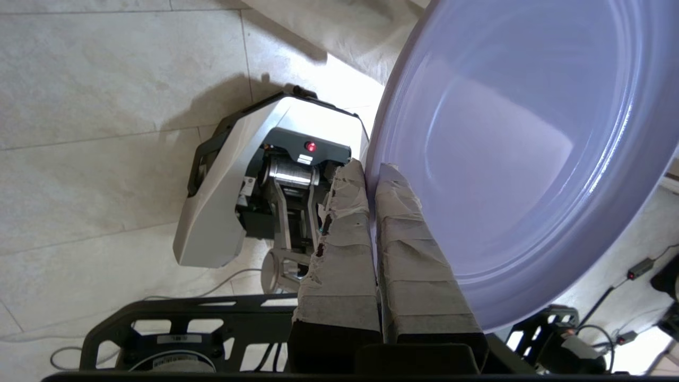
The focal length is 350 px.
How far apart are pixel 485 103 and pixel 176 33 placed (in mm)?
1036

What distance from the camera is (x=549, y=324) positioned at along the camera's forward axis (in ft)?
2.087

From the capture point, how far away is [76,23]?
872 mm

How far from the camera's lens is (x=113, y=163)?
1.058 m

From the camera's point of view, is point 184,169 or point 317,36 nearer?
point 317,36

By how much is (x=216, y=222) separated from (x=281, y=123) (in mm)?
348

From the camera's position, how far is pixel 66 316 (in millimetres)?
1244

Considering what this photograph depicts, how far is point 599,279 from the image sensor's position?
255.0 centimetres

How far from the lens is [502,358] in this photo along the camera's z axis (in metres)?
0.436

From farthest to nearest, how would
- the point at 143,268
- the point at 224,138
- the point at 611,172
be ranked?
the point at 143,268 > the point at 224,138 > the point at 611,172

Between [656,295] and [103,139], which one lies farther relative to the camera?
[656,295]

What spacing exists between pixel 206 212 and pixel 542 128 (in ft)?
3.079

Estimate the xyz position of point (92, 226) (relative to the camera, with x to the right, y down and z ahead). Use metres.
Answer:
(-0.816, 0.106, 1.125)

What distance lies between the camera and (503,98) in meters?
0.165

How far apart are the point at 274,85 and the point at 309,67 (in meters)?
0.130

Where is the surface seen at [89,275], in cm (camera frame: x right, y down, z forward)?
(-88.1, 28.5, 120.1)

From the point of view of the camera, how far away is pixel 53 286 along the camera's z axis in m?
1.175
